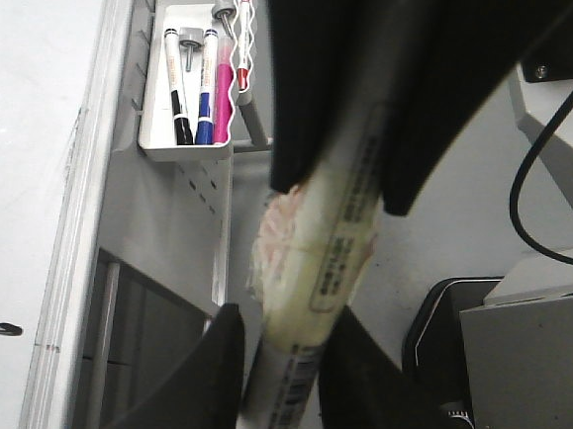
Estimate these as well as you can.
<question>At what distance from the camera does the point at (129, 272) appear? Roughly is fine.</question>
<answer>Approx. 40 cm</answer>
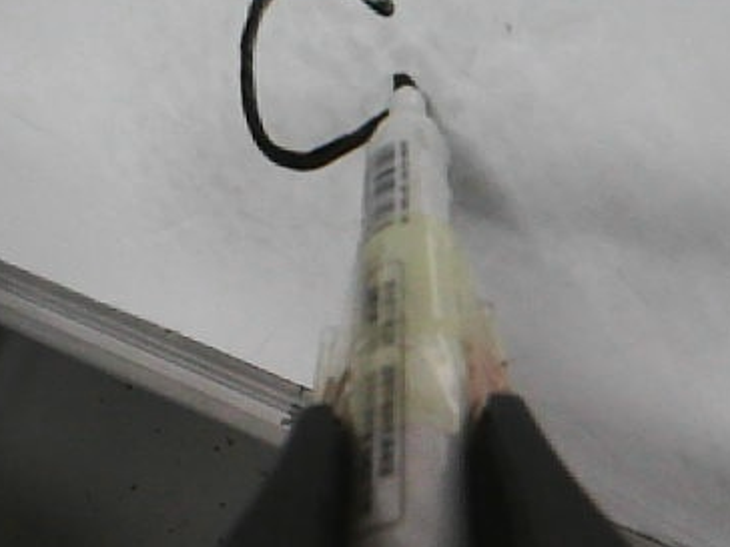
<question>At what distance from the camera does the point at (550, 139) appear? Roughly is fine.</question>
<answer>Approx. 18 cm</answer>
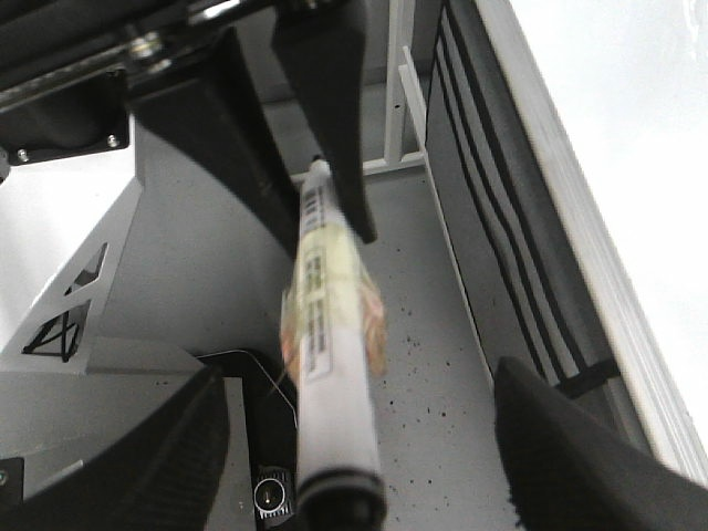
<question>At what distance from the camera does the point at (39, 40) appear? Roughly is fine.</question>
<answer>Approx. 13 cm</answer>
